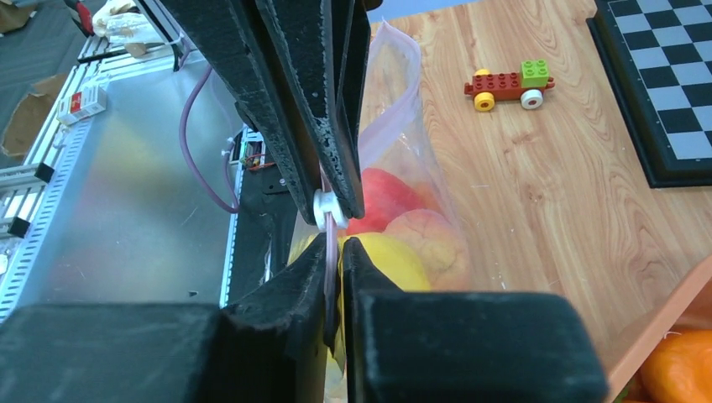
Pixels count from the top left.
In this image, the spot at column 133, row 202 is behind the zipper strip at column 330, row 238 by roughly 18.2 inches.
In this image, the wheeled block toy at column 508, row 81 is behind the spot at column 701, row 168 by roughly 4.8 inches.
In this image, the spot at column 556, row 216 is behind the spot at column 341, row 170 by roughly 12.4 inches.
